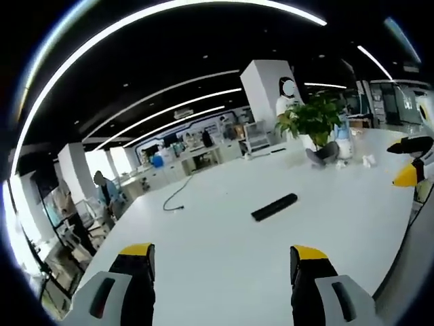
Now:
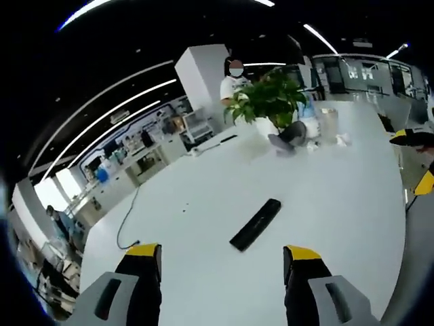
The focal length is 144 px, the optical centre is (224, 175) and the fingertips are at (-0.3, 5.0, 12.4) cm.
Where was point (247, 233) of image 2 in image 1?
[266, 210]
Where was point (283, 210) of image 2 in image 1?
[298, 203]
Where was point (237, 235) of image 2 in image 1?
[259, 210]
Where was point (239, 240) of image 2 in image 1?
[258, 214]
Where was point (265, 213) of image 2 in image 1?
[284, 201]
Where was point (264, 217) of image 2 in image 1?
[283, 204]
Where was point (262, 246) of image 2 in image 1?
[274, 221]
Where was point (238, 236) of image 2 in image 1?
[259, 211]
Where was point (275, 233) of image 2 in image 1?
[286, 215]
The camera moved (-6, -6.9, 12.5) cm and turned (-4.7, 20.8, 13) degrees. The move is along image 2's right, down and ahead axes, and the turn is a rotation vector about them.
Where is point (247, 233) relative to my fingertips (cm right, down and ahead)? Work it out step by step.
In image 1: (266, 210)
Lens distortion: small
With the camera's turn undone = (266, 210) rotated by (4.7, -20.8, -13) degrees = (218, 192)
Disparity in y = 192 − 233 = -41 px
Pixels from centre = 192 − 175 = 17 px
Depth = (focal length × move down − pixels from centre × move ahead) / disparity = (144 × (-6.9) − 17 × 12.5) / (-41) = (-993.6 − 212.5) / (-41) = -1206.1 / (-41) = 29.4 cm
Right of the camera ≈ 5.1 cm
Down from the camera ≈ 12.8 cm
Offset = (right, down, depth) − fingertips = (5.1, 12.8, 29.4) − (-0.3, 5.0, 12.4) = (5.4, 7.8, 17.0) cm
Would closing now pinch that exact spot? no
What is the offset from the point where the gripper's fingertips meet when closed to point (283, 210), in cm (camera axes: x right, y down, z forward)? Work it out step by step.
In image 1: (298, 203)
Lens distortion: too large to triangulate
Estimated depth ≈ 31.1 cm
Right of the camera ≈ 13.8 cm
Down from the camera ≈ 8.4 cm
Offset = (right, down, depth) − fingertips = (13.8, 8.4, 31.1) − (-0.3, 5.0, 12.4) = (14.1, 3.4, 18.7) cm
Would closing now pinch that exact spot? no
